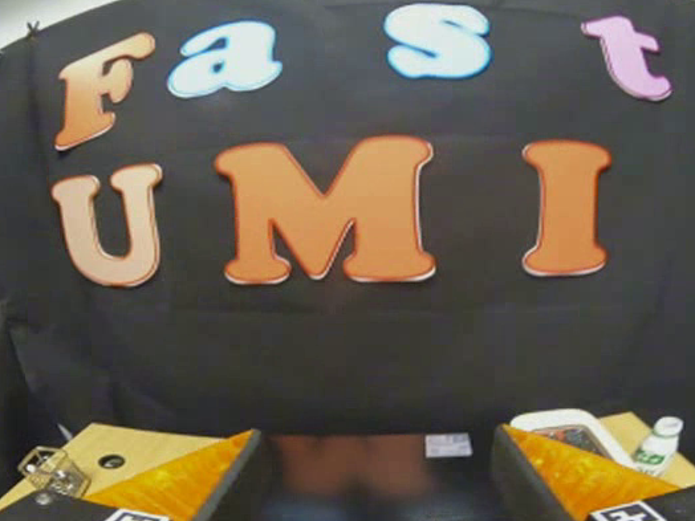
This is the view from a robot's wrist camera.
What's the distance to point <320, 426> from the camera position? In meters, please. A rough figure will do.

The camera is 0.91 meters from point <320, 426>.

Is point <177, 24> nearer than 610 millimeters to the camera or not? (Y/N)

N.

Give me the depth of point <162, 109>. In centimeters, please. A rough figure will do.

84 centimeters.

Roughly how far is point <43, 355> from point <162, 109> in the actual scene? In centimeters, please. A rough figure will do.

Looks like 85 centimeters.

